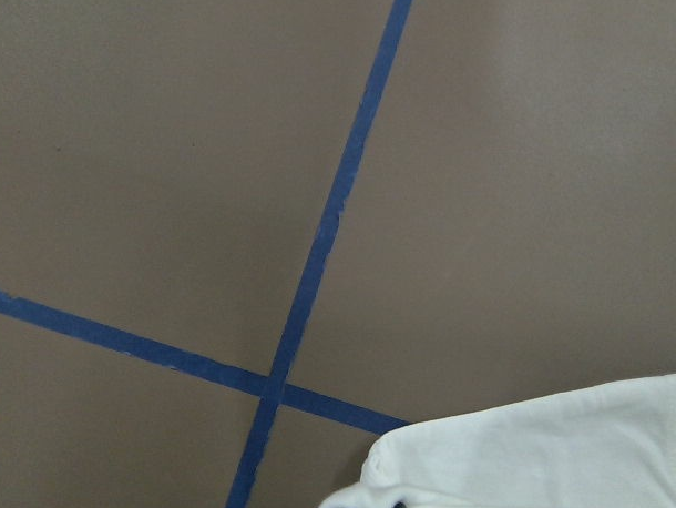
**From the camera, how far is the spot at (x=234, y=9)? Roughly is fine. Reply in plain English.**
Relative to the camera, the spot at (x=234, y=9) sits at a depth of 11 inches.

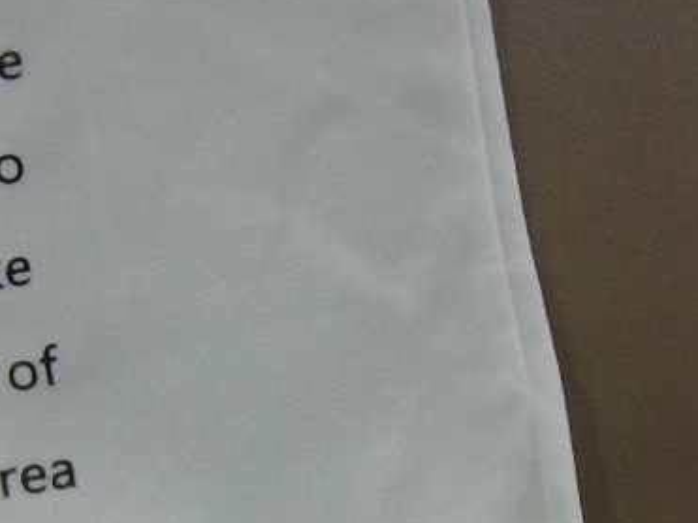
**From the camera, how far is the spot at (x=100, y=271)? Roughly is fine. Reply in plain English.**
Relative to the camera, the spot at (x=100, y=271) sits at a depth of 8 inches.

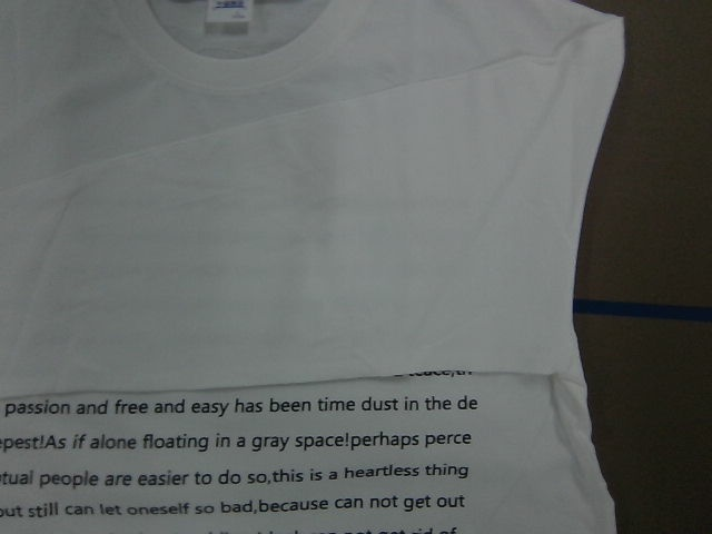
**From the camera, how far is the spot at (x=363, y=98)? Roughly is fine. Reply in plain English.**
Relative to the camera, the spot at (x=363, y=98) sits at a depth of 14 inches.

